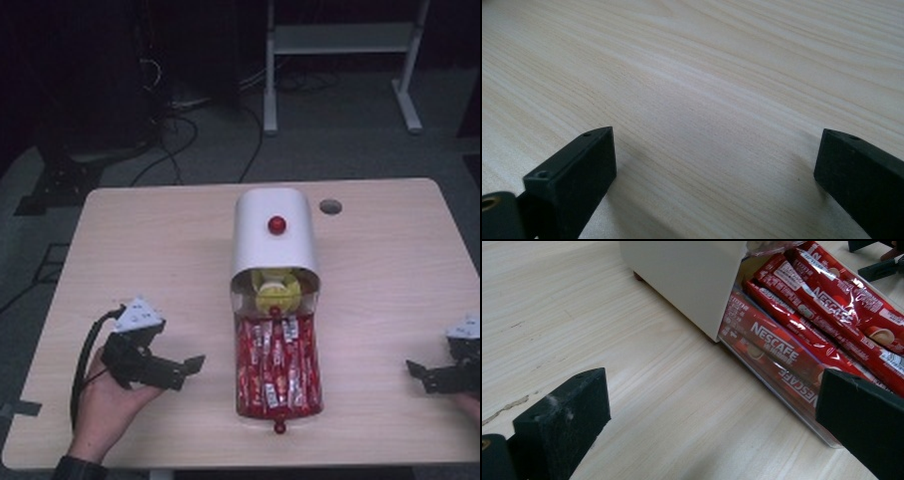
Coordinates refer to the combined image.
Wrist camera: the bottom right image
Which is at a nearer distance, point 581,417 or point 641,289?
point 581,417

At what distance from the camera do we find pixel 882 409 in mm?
64

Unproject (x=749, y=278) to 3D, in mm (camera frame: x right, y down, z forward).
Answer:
(47, -69, 181)

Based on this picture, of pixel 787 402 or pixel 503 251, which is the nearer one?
pixel 787 402

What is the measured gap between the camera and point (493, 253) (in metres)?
0.27

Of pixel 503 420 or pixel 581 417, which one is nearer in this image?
pixel 581 417

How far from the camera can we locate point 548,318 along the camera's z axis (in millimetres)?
219

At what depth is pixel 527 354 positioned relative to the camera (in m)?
0.19

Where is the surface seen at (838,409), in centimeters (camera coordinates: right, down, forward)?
(5.3, 1.8, 7.8)

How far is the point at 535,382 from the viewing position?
0.18m

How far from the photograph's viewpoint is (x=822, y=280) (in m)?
0.18

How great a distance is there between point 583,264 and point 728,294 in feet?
0.71

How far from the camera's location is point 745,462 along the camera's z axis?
16.5cm

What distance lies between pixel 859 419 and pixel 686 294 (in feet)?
0.53

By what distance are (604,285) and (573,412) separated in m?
0.23

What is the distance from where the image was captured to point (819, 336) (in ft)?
0.51

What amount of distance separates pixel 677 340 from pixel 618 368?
6.4cm

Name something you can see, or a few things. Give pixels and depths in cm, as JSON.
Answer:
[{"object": "white box wall", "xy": [691, 275], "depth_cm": 17.7}]
